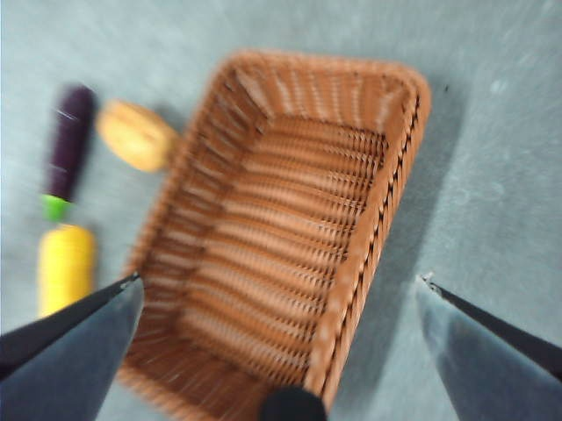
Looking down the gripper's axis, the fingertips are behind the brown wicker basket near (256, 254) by 19.6 cm.
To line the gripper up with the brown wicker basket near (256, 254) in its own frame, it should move 2.7 cm left and 9.2 cm down.
